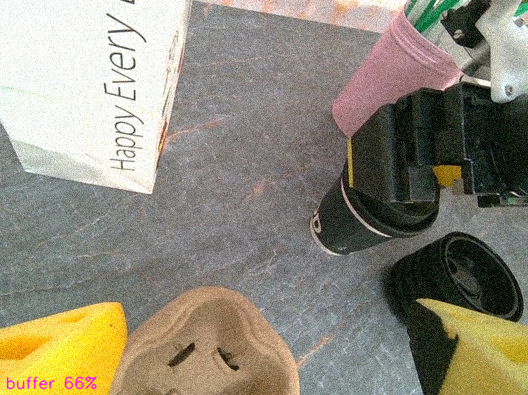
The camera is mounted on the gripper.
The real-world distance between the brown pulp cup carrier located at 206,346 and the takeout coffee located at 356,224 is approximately 15.4 centimetres.
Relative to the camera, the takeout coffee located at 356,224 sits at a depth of 27.5 centimetres.
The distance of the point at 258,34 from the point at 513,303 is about 48.1 centimetres.
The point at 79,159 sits 26.5 centimetres from the camera.
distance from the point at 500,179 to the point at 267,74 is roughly 36.1 centimetres
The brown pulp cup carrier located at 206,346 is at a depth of 24.0 centimetres.
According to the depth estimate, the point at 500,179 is 17.6 centimetres from the camera.
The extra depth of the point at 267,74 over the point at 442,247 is 16.6 centimetres.
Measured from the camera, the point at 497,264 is 31.5 centimetres away.
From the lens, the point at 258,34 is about 51.4 centimetres away.
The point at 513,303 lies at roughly 29.2 centimetres from the camera.
